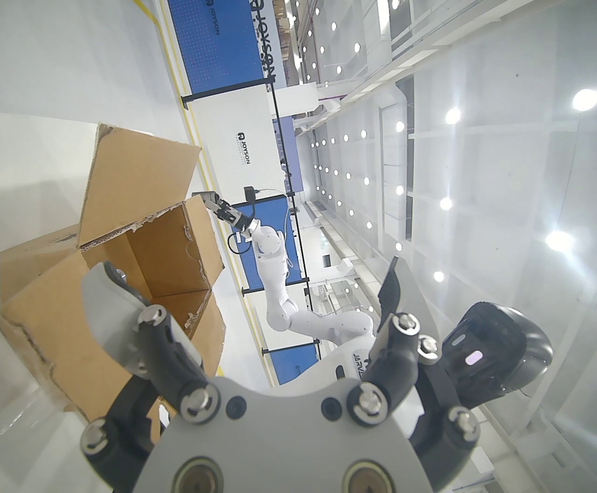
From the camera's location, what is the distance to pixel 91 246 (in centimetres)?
22.3

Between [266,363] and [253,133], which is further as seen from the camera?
[266,363]

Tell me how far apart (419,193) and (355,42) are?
446.4cm

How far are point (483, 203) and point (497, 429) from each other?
513.2 centimetres

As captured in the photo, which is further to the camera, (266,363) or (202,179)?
(266,363)

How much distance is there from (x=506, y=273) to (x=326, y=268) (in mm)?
4931

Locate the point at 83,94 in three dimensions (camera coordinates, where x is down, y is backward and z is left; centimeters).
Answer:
(-84.9, -111.0, 110.1)

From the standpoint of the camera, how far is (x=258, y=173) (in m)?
3.00

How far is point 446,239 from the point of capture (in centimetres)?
522.4

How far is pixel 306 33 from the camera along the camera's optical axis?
6.76 m

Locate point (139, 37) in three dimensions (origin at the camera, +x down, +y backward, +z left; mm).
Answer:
(-1923, -1842, 1324)

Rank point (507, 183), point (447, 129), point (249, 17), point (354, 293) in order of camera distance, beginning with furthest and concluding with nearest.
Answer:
point (354, 293) > point (447, 129) > point (507, 183) > point (249, 17)

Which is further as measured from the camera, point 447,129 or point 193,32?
point 447,129

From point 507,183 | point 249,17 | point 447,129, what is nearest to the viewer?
point 249,17

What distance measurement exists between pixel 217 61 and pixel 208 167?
1212 millimetres

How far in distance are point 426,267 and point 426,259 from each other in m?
0.24

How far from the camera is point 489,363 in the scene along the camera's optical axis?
42.8 centimetres

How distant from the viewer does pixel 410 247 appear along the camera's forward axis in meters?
6.28

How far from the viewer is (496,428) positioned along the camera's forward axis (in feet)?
14.99

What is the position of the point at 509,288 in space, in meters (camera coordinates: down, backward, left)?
(0.742, -4.130, -4.393)

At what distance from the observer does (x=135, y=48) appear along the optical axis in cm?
175.7

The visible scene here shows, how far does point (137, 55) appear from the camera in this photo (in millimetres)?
1770

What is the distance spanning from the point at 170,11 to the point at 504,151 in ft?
18.02
